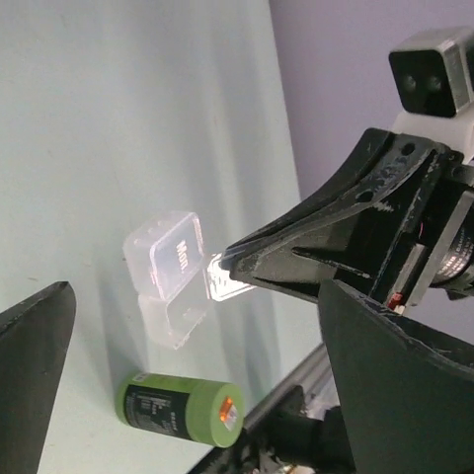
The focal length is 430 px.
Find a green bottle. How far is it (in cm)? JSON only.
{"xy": [190, 409], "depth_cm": 33.8}
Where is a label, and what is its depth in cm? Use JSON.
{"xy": [155, 407], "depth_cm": 35.7}
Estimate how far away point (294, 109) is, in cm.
83.2
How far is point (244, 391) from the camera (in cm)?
56.0
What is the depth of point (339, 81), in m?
0.780
